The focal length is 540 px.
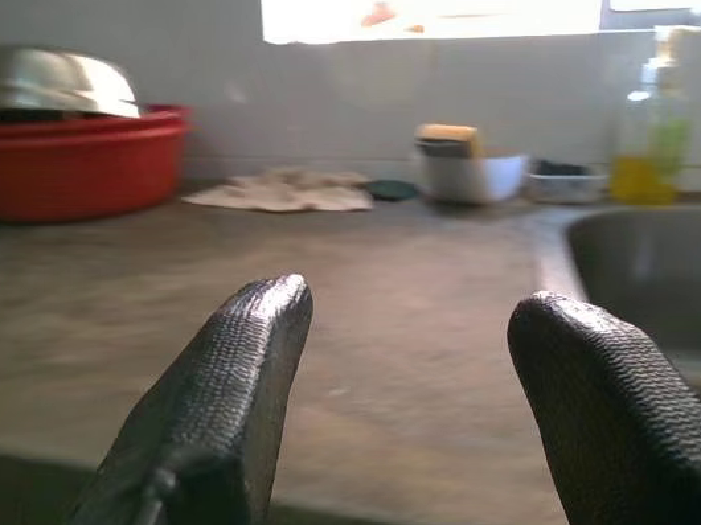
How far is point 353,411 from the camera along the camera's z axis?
24.1 centimetres

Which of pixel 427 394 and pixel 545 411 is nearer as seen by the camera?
pixel 545 411

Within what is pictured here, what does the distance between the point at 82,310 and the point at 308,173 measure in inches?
17.98

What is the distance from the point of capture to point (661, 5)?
2.210ft

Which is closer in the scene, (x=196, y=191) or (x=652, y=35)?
(x=652, y=35)

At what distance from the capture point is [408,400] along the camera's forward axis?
0.248 metres

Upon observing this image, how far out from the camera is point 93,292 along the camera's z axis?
40.0cm

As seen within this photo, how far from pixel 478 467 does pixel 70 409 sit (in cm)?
18.6

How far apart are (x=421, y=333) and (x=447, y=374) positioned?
0.049 metres

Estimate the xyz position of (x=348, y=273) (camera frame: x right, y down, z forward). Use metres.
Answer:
(-0.001, 0.008, 0.421)

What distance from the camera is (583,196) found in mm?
606

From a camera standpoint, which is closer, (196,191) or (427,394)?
(427,394)

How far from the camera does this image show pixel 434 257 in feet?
1.471

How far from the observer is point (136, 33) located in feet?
2.720

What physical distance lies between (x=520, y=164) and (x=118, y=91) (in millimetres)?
481

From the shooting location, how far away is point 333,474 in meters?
0.203

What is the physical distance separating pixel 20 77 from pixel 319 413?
559 mm

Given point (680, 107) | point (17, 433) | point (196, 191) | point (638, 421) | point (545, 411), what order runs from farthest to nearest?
point (196, 191) > point (680, 107) > point (17, 433) > point (545, 411) > point (638, 421)

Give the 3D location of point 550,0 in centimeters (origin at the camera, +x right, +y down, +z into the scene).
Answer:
(30.1, -39.4, 77.6)

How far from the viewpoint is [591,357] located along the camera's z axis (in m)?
0.074

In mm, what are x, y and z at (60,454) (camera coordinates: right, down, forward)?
(-118, 78, 225)

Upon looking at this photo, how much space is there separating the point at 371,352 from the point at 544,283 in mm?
158

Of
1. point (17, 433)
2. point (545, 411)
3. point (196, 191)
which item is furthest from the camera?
point (196, 191)
